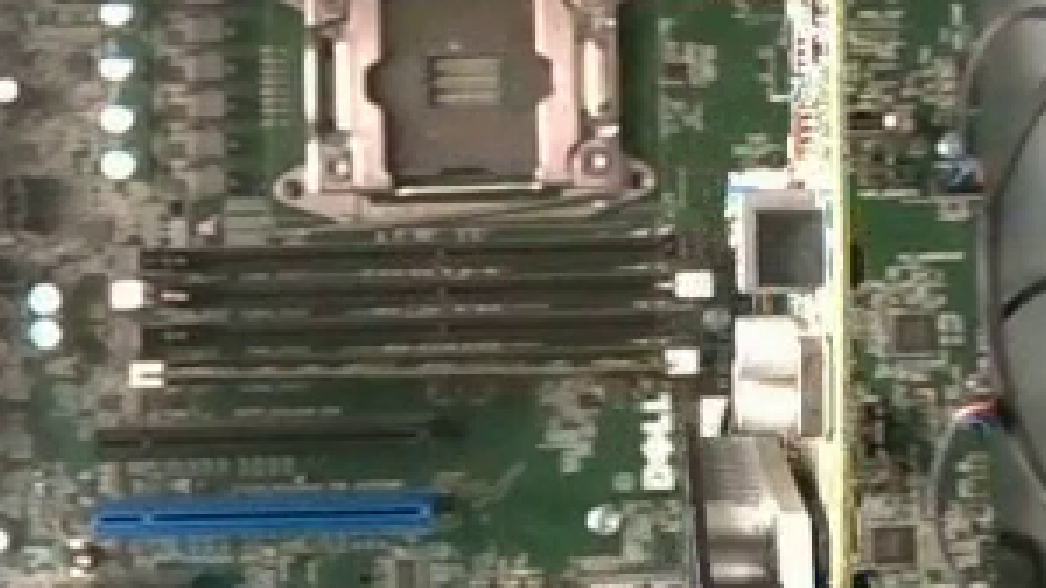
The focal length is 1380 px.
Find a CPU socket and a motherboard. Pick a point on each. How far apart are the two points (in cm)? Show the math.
CPU socket: at (460, 54), depth ~ 37.6 cm
Motherboard: at (372, 236), depth ~ 37.4 cm
Gap in the image plane ~ 5.5 cm
Depth gap = 37.6 - 37.4 = 0.2 cm
Distance = sqrt(gap in the image plane**2 + depth gap**2) = sqrt(5.5**2 + 0.2**2) = 5.5 cm
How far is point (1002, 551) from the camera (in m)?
0.388
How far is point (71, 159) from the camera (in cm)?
37.4
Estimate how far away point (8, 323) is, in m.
0.372
